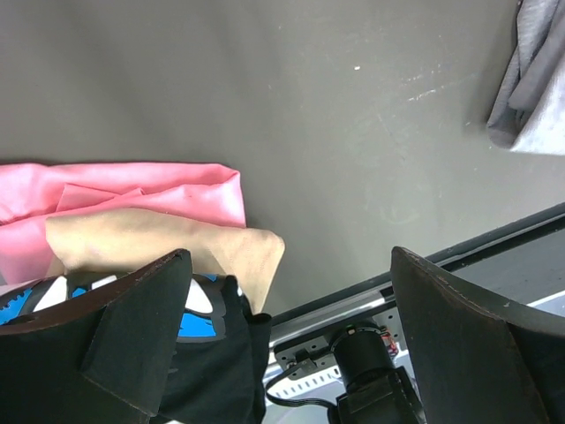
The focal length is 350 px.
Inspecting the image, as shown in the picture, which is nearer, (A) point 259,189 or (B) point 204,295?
(B) point 204,295

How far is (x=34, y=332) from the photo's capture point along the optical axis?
6.1 centimetres

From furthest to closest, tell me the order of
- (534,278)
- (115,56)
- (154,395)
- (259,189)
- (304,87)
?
(534,278) → (259,189) → (304,87) → (115,56) → (154,395)

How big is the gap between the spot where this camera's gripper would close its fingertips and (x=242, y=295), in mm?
139

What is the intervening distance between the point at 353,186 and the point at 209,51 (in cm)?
16.7

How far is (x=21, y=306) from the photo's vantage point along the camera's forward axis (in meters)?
0.235

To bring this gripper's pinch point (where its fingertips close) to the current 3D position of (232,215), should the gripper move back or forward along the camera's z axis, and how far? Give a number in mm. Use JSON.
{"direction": "forward", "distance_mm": 133}

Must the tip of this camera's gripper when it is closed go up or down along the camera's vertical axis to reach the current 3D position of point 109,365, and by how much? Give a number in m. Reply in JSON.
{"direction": "down", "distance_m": 0.018}

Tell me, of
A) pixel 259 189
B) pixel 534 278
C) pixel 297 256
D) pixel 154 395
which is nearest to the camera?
pixel 154 395

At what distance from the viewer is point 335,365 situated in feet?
1.489

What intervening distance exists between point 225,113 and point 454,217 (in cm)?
25.9

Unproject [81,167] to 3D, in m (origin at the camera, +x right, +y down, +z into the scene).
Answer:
(-0.155, -0.034, 0.258)

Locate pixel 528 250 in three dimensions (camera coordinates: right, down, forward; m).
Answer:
(0.291, 0.046, 0.411)

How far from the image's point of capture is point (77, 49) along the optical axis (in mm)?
223

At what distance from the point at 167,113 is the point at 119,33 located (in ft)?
0.190

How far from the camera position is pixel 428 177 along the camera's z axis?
0.330 m

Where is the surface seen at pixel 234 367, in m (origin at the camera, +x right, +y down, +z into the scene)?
(-0.045, 0.132, 0.294)

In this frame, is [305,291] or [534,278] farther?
[534,278]

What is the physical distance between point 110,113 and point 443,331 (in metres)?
0.252

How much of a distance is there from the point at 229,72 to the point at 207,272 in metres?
0.151

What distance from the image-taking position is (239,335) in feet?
0.893

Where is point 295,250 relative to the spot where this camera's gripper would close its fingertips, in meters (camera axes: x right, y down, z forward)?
(0.007, 0.019, 0.200)

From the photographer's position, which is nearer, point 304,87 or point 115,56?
point 115,56

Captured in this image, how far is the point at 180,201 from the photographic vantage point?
0.274 metres

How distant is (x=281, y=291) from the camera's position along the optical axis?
37.7 centimetres

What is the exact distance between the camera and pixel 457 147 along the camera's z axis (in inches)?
12.50

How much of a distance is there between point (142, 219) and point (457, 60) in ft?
0.898
